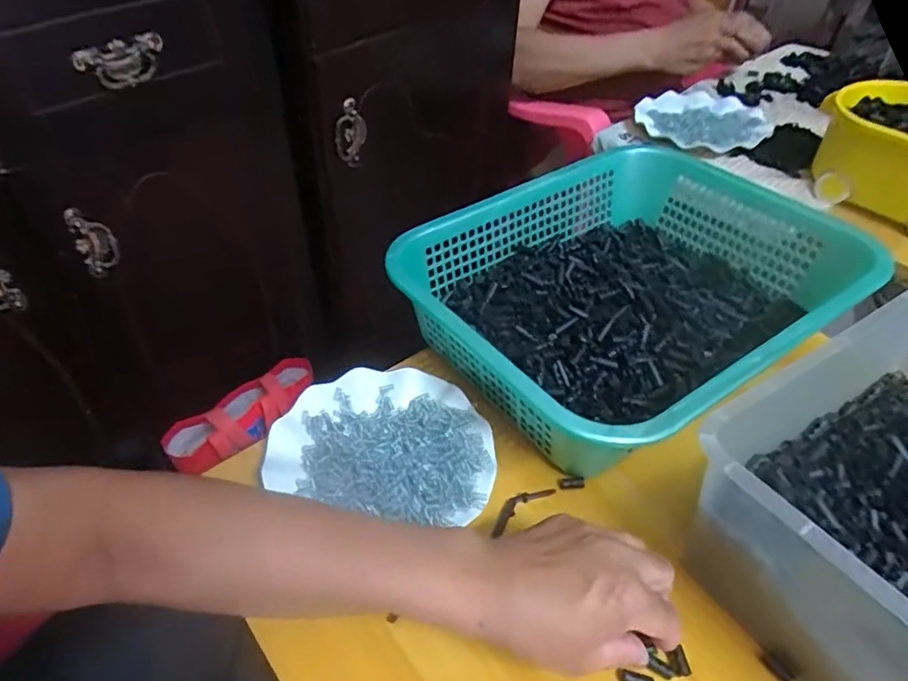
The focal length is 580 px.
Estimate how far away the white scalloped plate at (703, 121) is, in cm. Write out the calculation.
Opposite edges: (634, 112), (773, 129)
Actual size ~ 21.5 cm
Size in the image = sqrt((773 - 634)**2 + (129 - 112)**2) = 140 px
Depth = focal length * actual size / size in the image = 580 * 21.5 / 140 = 89.1 cm
